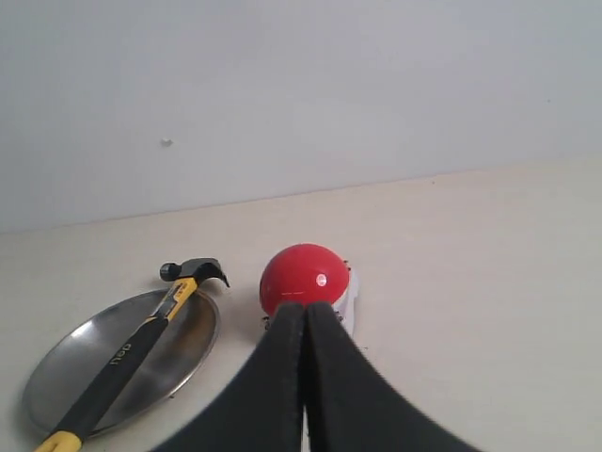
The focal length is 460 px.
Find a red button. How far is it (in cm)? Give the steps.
Position in the image: (303, 278)
Edges: (260, 280), (358, 292)
Apparent size = √((358 - 260)² + (292 - 280)²) = 99 px
Real size ≈ 10.0 cm
Depth = focal length × real size / apparent size = 460 × 10.0 / 99 = 46.5 cm
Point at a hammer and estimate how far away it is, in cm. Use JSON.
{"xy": [122, 367], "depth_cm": 43.4}
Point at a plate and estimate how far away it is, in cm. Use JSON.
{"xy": [71, 363], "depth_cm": 50.4}
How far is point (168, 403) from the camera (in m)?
0.423
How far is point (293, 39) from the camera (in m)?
0.623
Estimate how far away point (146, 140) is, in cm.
76.0
